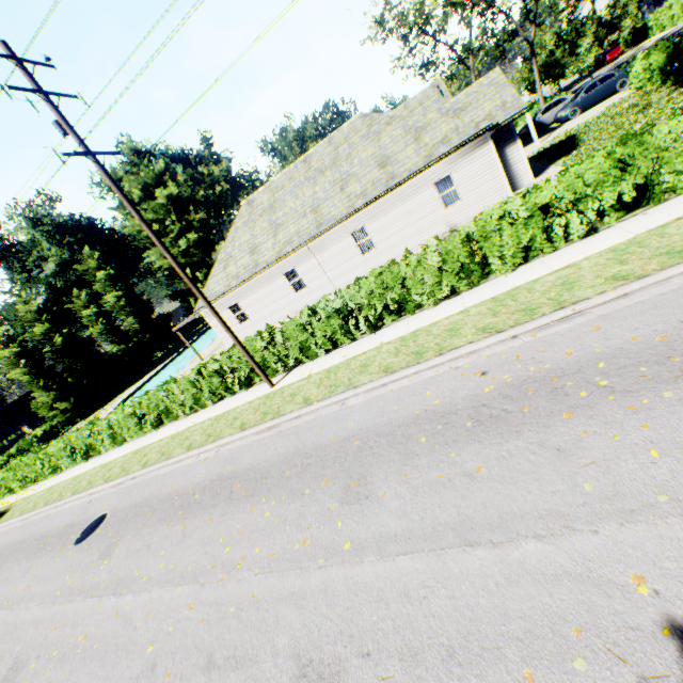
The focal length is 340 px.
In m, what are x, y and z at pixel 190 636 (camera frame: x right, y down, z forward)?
(-2.42, 4.74, 5.48)

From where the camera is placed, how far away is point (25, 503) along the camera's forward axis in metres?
19.1

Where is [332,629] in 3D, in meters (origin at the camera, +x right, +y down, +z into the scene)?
(-0.12, 3.67, 4.36)

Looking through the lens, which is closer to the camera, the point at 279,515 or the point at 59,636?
the point at 279,515

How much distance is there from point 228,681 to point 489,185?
64.1 feet

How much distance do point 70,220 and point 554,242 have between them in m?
66.7

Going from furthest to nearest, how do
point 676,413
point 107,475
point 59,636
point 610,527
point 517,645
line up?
point 107,475
point 59,636
point 676,413
point 610,527
point 517,645

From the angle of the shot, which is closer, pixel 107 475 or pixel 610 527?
pixel 610 527

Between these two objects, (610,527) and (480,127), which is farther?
(480,127)

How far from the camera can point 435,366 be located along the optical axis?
810 cm

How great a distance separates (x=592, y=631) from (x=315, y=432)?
624 centimetres

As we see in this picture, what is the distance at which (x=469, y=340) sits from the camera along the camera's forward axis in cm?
800

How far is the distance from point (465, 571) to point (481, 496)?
101 cm

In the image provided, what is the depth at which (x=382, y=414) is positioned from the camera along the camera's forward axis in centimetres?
766

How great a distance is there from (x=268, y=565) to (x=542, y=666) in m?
4.20

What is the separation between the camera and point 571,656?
303 centimetres

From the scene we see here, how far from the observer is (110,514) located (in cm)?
1139

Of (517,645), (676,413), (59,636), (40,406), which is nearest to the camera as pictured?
(517,645)

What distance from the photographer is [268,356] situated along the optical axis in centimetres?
1305

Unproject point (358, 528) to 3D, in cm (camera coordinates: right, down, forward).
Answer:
(26, 298, 543)

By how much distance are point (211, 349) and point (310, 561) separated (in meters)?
25.8

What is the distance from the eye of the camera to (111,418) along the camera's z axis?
1695cm

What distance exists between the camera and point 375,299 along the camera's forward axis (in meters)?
11.0
